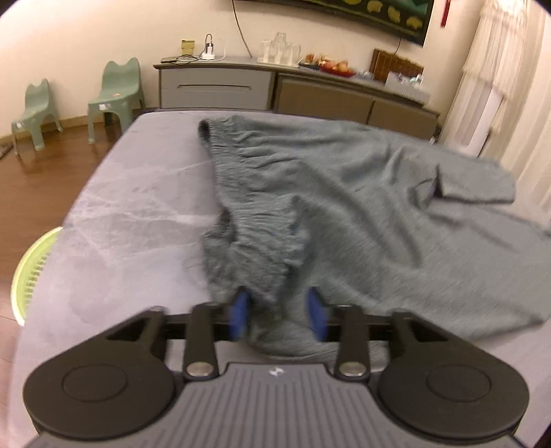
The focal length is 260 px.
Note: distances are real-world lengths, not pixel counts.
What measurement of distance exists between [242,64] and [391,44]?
3.615ft

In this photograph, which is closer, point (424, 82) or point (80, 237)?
point (80, 237)

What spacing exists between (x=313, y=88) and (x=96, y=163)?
1.27 m

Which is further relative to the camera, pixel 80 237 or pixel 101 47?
pixel 101 47

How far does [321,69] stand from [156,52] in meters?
1.04

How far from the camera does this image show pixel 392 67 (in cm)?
141.4

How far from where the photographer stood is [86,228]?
234 mm

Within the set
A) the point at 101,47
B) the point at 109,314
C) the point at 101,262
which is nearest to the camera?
the point at 109,314

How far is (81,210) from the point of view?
9.85 inches

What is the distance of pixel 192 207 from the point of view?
10.66 inches

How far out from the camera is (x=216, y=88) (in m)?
1.20

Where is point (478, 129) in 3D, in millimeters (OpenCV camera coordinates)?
(1559, -801, 1397)

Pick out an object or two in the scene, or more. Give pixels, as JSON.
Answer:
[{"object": "grey bed", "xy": [137, 192]}]

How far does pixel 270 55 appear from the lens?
1.18 meters

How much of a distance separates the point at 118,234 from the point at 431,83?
89.25 inches

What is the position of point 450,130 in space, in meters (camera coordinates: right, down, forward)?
(1.390, -0.818, 1.583)

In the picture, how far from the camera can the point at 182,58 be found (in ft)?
3.79

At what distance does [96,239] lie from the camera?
22.6cm
